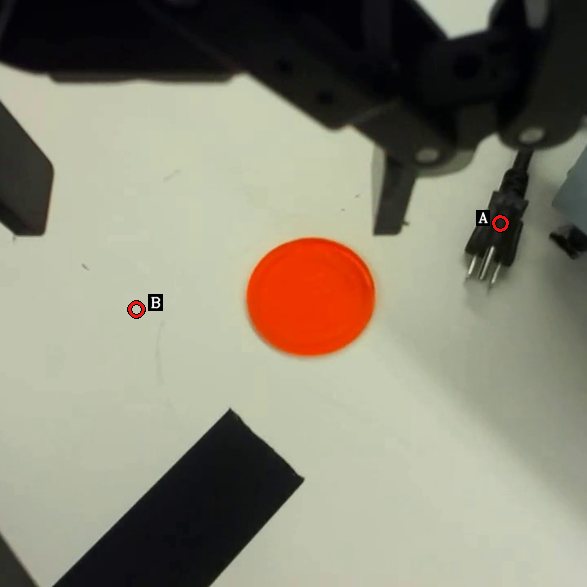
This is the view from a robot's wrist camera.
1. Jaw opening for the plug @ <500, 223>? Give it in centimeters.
2.1 centimeters, roughly.
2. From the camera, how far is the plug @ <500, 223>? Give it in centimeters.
Looks like 31.1 centimeters.
